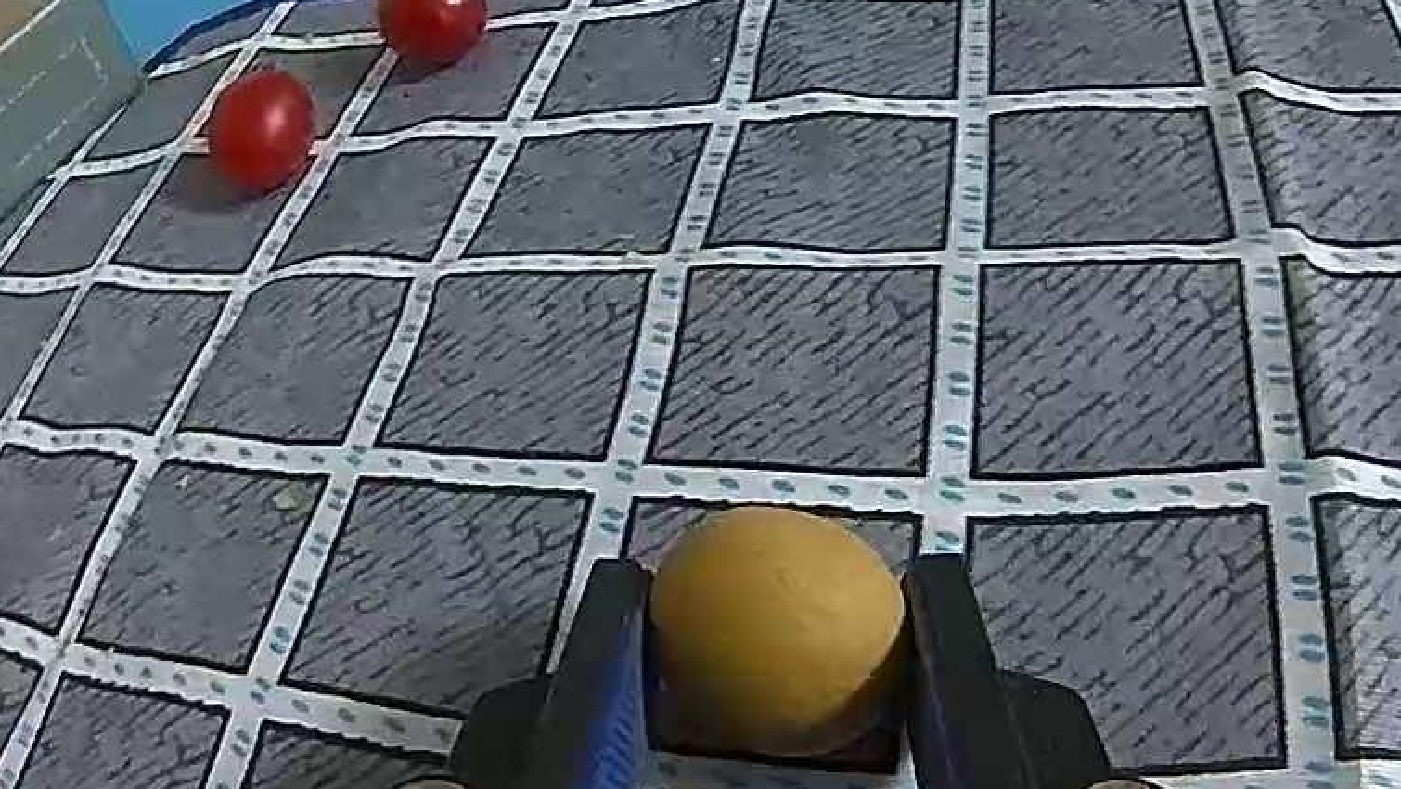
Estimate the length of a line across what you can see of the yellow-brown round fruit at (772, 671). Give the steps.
Real span ≈ 2.6 cm
Opposite edges: (767, 760), (783, 508)
Span in pixels = √((783 - 767)² + (760 - 508)²) = 253 px
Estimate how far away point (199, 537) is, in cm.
15.5
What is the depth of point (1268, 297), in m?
0.150
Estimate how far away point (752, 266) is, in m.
0.172
